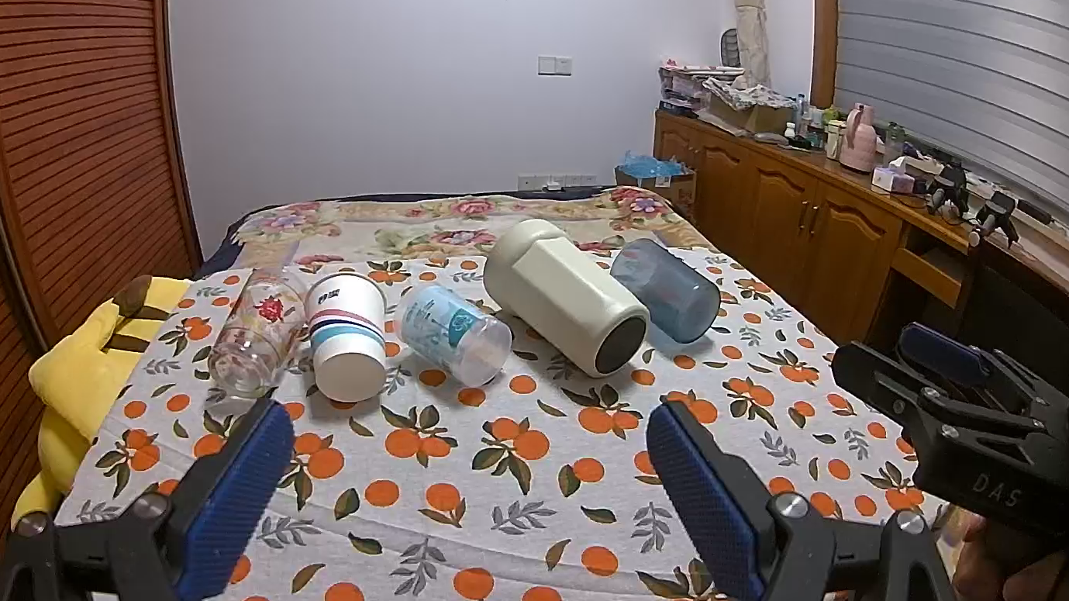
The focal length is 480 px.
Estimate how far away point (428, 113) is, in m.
2.159
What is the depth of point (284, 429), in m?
0.109
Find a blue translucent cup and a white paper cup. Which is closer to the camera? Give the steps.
Blue translucent cup: pixel (667, 293), depth ≈ 39.7 cm
White paper cup: pixel (347, 337), depth ≈ 32.0 cm
Depths: 32.0 < 39.7
Closer: white paper cup
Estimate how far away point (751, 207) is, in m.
1.651
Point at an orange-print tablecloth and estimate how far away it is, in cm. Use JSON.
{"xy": [461, 534], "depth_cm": 23.8}
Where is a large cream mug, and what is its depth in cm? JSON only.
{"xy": [566, 297], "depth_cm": 35.7}
